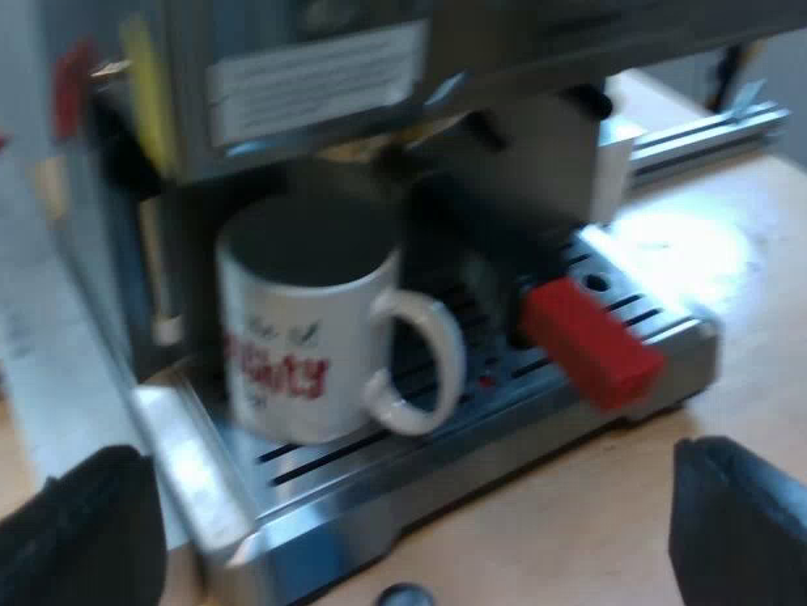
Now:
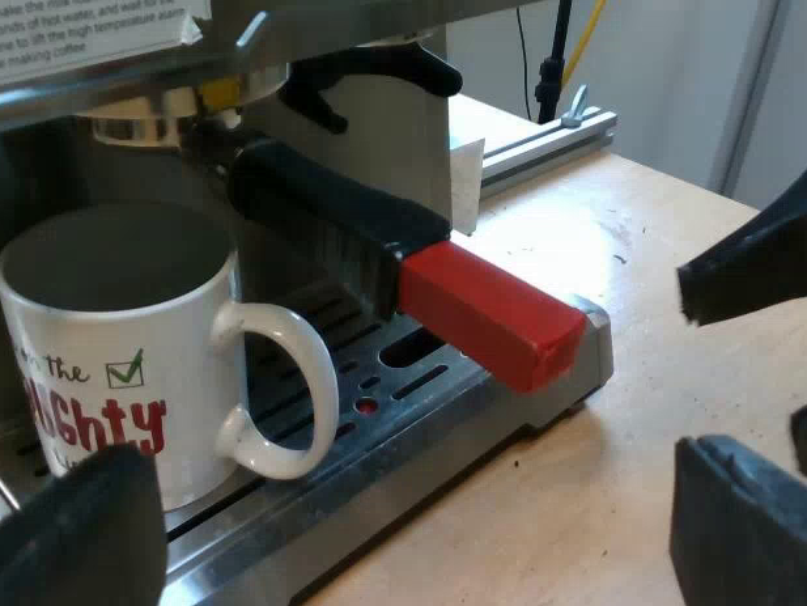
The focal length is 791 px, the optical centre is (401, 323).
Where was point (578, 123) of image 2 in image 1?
[742, 120]
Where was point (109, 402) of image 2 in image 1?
[289, 355]
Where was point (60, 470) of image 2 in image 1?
[241, 396]
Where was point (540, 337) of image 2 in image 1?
[622, 372]
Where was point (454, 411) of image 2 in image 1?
[560, 397]
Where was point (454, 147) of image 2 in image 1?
[606, 144]
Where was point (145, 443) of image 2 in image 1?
[311, 388]
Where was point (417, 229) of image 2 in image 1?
[544, 265]
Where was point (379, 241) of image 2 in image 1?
[512, 271]
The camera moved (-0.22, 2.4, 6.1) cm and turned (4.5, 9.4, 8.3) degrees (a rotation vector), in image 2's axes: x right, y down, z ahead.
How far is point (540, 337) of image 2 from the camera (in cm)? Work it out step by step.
Same point in image 1: (622, 372)
Lens distortion: small
With the camera's turn undone = (622, 372) rotated by (-4.5, -9.4, -8.3) degrees = (497, 410)
Shift in y = 410 - 337 = 73 px
Pixels from centre = 410 - 323 = 87 px
Depth = (focal length * move down - pixels from centre * move ahead) / shift = (791 * 2.4 - 87 * 6.1) / 73 = (1898.4 - 530.7) / 73 = 1367.7 / 73 = 18.7 cm
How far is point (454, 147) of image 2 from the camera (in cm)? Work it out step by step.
Same point in image 1: (606, 144)
Lens distortion: small
With the camera's turn undone = (606, 144) rotated by (-4.5, -9.4, -8.3) degrees = (448, 195)
Shift in y = 195 - 147 = 48 px
Pixels from centre = 195 - 323 = -128 px
Depth = (focal length * move down - pixels from centre * move ahead) / shift = (791 * 2.4 - (-128) * 6.1) / 48 = (1898.4 - (-780.8)) / 48 = 2679.2 / 48 = 55.8 cm
